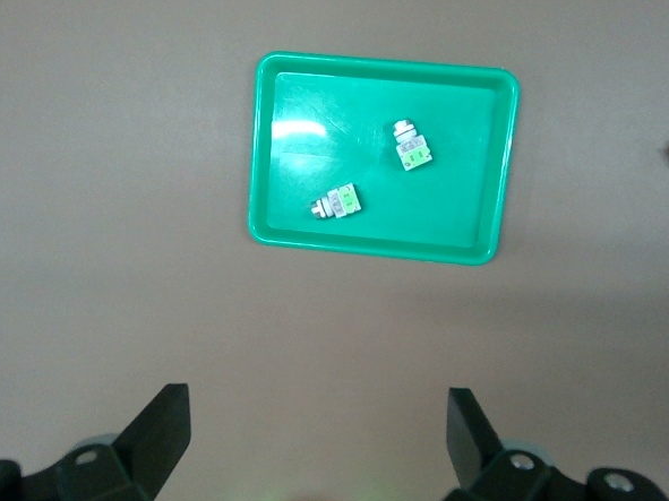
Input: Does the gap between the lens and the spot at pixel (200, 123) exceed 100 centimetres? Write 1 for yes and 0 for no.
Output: 0
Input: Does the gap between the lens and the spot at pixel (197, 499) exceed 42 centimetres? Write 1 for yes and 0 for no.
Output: 1
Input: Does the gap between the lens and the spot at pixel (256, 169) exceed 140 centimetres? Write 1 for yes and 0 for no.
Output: 0
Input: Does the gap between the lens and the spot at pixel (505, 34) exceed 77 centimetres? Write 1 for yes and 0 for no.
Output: 0
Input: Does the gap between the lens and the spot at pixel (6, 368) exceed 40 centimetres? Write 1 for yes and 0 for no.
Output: 1
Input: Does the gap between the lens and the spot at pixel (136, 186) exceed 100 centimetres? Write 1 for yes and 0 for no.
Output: 0
